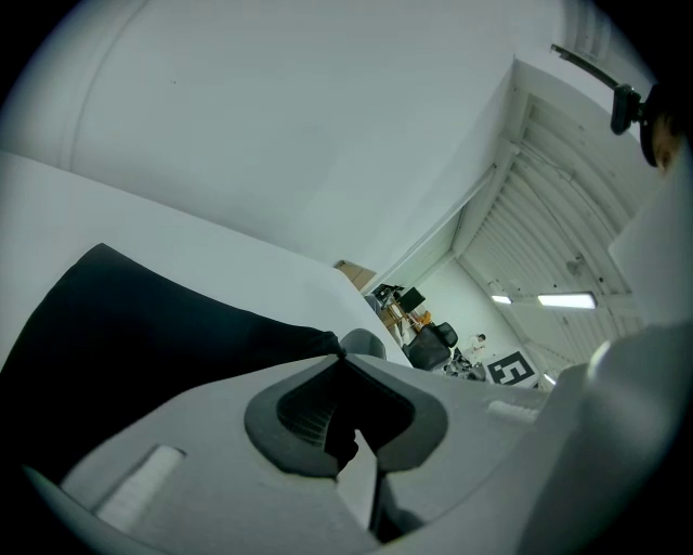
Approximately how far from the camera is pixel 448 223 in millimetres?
2408

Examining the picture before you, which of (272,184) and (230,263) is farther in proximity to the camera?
(272,184)

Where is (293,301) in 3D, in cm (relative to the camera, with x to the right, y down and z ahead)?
(-10.2, 5.7, 32.8)

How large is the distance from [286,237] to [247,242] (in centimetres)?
25.3

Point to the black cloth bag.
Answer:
(131, 326)

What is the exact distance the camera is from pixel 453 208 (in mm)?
1373

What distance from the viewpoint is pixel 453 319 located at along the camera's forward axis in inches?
151.33

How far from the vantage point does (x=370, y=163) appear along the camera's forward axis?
1.744ft

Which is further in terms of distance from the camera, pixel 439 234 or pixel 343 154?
pixel 439 234

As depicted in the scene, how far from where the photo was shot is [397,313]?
2.481 meters

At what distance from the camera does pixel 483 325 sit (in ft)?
11.821

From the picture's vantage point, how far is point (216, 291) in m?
0.210

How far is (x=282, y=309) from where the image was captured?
28.8cm

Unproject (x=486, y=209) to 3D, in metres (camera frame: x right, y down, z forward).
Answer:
(2.198, -0.991, 1.932)

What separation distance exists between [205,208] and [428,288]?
4650 millimetres

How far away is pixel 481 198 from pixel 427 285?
2754 mm

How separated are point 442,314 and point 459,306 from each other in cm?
55.8

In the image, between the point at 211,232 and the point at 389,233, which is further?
the point at 389,233
